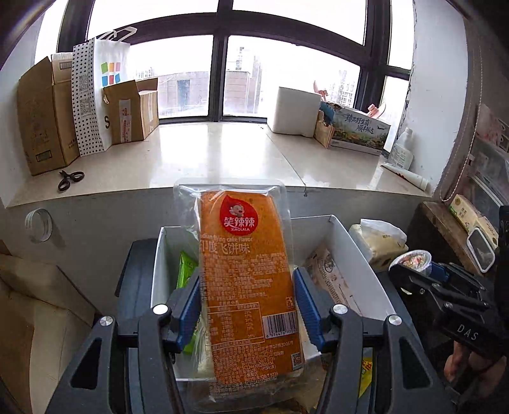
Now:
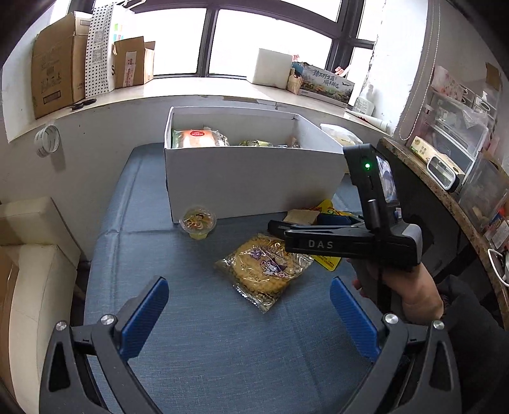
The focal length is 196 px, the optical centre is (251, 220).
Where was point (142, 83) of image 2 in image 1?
[141, 138]
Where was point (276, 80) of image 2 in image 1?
[302, 128]
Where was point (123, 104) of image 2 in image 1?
[109, 195]
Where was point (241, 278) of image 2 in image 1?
out of view
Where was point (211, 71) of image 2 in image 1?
[225, 112]
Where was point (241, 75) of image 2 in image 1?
[261, 116]
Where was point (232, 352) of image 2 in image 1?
out of view
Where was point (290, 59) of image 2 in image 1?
[317, 99]
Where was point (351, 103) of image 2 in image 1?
[386, 148]
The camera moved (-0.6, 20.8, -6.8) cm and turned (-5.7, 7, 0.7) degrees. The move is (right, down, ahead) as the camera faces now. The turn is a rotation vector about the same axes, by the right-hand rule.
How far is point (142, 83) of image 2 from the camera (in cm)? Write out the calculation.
Same point in image 1: (141, 138)
Lens distortion: too large to triangulate
Depth by eye ≈ 52.2 cm
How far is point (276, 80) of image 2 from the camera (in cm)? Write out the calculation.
Same point in image 1: (302, 128)
Lens distortion: too large to triangulate
Depth by eye ≈ 70.3 cm
